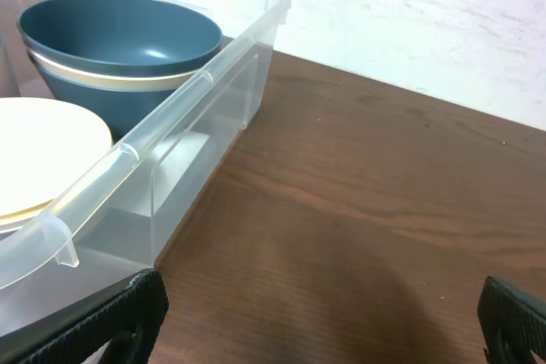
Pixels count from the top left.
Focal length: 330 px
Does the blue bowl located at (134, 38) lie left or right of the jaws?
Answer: Left.
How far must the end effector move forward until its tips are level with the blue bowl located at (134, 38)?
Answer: About 0.333 metres.
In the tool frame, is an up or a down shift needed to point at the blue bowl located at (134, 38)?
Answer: Up.
